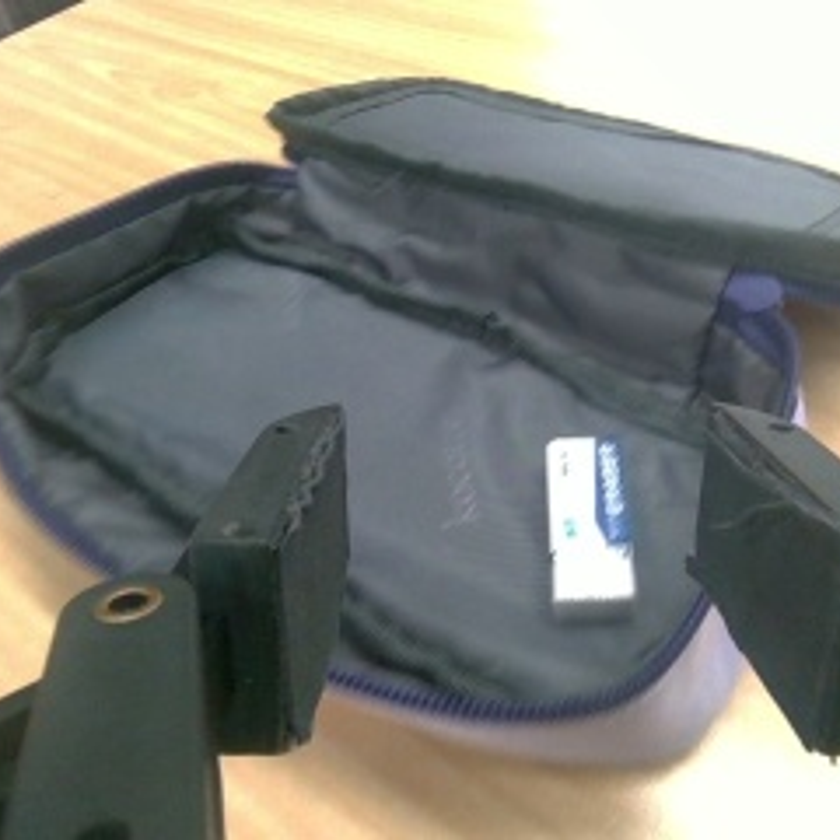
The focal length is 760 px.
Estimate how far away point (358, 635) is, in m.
0.158
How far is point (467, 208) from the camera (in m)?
0.231
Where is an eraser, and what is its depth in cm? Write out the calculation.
Position in the image: (589, 526)
Opposite edges: (551, 527), (628, 523)
Size in pixels = √((628 - 551)² + (527 - 523)²) = 77 px
Real size ≈ 1.7 cm
Depth = focal length × real size / size in pixels = 760 × 1.7 / 77 = 16.8 cm
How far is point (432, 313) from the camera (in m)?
0.234
